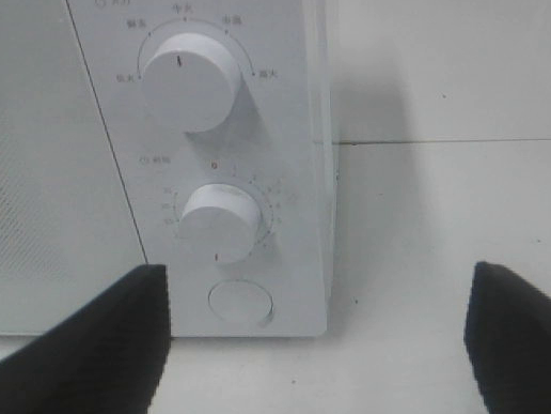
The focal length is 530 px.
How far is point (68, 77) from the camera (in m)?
0.232
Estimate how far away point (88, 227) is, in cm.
27.8
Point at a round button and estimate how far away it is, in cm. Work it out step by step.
Position in the image: (239, 301)
Edges: (208, 303), (271, 303)
Span in the image = 271 - 208 = 63 px
Physical span: about 3.6 cm
Distance = focal length * physical span / span in the image = 530 * 3.6 / 63 = 30.3 cm
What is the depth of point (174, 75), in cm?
20.9
